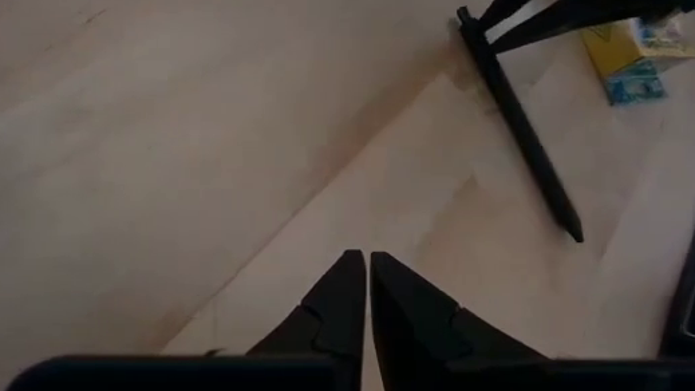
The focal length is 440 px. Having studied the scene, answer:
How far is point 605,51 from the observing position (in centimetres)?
29.4

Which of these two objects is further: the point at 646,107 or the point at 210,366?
the point at 646,107

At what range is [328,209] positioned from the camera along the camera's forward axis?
0.182 meters

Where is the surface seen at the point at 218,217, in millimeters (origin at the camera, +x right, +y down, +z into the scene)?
(-48, 8, 161)

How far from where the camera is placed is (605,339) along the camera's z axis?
0.233 metres

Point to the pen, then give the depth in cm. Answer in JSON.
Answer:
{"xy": [522, 122], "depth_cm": 24.6}

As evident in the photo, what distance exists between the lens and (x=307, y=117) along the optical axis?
0.191 m

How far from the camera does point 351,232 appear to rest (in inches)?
7.25

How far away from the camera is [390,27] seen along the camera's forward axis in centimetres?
22.9

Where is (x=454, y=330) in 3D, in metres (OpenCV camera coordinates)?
(0.016, 0.021, 0.066)

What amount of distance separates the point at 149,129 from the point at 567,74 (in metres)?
0.257

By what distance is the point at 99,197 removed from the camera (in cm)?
14.5

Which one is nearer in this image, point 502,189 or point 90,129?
point 90,129

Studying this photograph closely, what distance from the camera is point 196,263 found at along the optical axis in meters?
0.153

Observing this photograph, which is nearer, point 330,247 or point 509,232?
point 330,247

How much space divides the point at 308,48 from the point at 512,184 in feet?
0.418

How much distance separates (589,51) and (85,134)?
0.310 m

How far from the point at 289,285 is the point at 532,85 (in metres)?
0.197
